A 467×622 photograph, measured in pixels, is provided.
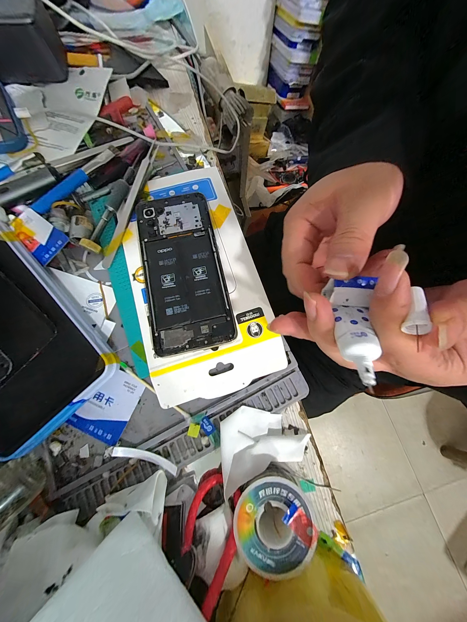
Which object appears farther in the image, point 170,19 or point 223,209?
point 170,19

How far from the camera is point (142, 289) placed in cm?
19.3

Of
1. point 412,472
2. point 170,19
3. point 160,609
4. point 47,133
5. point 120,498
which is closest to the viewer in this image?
point 160,609

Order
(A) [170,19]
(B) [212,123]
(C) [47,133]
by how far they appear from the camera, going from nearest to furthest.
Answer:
1. (C) [47,133]
2. (A) [170,19]
3. (B) [212,123]

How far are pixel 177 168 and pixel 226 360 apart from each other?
227 millimetres

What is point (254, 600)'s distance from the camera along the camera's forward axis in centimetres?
12.9

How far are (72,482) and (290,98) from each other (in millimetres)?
1156

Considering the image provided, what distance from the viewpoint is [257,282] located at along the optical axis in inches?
7.69

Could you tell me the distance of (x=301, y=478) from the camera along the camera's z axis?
0.547 ft

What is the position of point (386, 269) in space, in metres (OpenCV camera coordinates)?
(0.074, -0.020, 0.099)

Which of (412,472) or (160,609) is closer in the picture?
(160,609)

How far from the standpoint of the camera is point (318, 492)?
0.164m

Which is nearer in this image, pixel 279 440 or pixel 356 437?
pixel 279 440

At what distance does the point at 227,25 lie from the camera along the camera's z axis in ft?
2.100

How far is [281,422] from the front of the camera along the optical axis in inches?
6.92

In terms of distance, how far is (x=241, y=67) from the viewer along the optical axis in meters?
0.741

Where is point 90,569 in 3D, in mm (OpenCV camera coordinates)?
(-75, 137, 107)

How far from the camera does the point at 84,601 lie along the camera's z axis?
101 millimetres

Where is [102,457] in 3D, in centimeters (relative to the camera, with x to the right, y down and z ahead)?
(-10.6, 11.9, 16.5)

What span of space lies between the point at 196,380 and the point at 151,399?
0.042 metres

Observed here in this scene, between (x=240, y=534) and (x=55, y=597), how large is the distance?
0.098m

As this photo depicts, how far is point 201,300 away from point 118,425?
12.5 cm

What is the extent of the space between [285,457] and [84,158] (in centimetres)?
35.2
